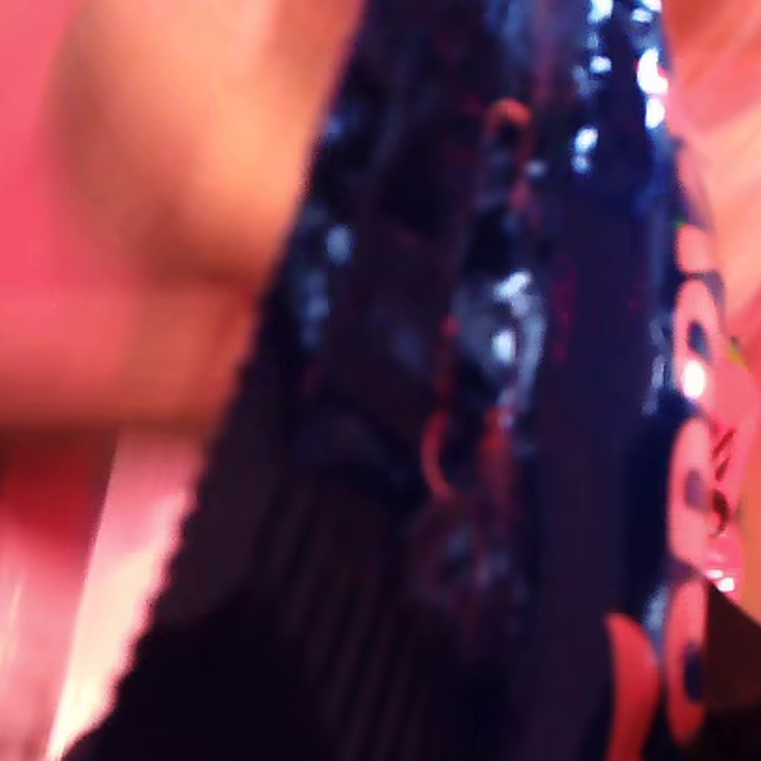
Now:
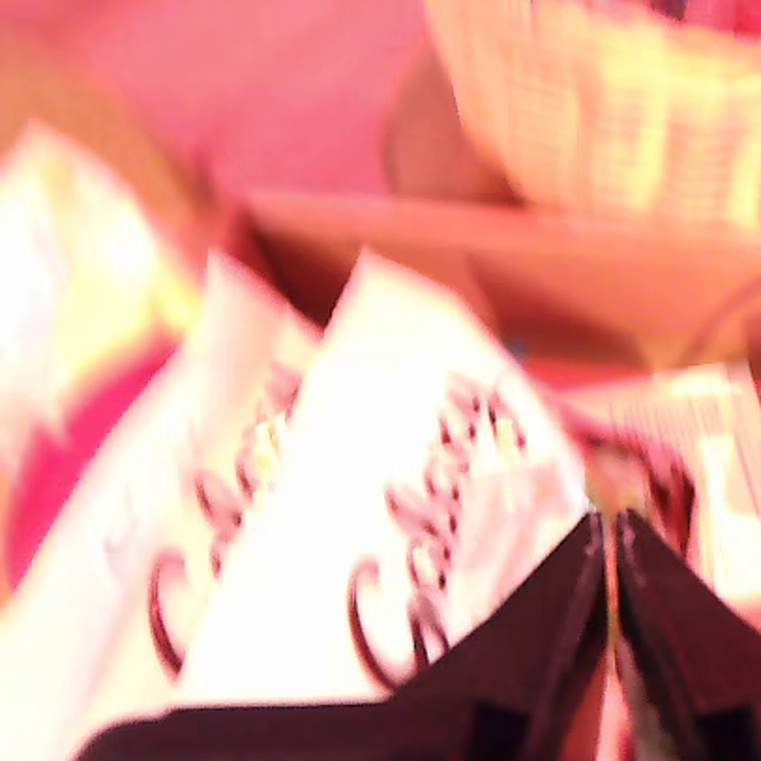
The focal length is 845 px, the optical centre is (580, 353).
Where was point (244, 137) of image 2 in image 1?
out of view
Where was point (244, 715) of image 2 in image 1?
on the gripper
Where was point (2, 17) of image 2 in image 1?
out of view
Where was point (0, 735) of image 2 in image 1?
out of view
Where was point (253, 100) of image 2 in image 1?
out of view
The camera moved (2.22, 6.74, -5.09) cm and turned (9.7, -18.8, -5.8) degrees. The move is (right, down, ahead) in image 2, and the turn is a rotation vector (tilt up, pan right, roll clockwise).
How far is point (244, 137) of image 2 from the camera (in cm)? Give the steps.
Same point in image 1: out of view, so can't triangulate
Depth by eye ≈ 34.6 cm
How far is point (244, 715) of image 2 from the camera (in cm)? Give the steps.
Same point in image 1: it moves with the camera, so can't triangulate
Depth by eye ≈ 5.8 cm
